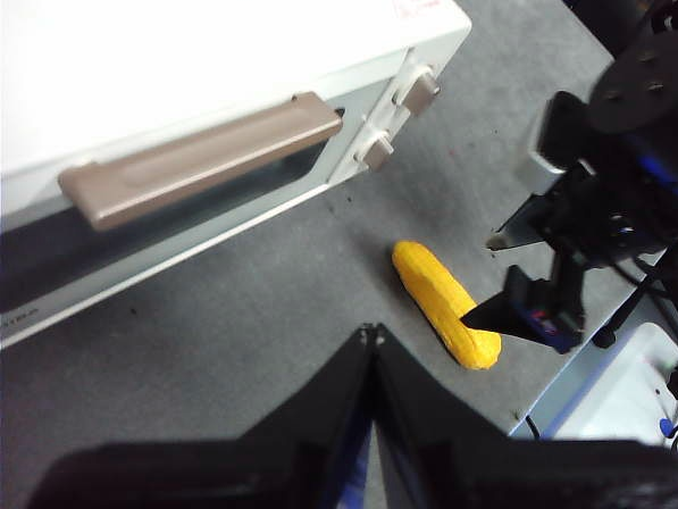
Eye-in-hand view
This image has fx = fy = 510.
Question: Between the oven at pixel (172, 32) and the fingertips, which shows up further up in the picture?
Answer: The oven at pixel (172, 32)

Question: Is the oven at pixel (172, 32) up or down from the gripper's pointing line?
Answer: Up

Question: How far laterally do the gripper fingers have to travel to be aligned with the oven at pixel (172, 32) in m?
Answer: Left 0.096 meters

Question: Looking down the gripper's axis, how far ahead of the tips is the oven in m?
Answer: 0.161 meters

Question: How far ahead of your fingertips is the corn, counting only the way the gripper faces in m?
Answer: 0.294 meters

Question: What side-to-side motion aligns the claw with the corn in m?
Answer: Right 0.061 meters

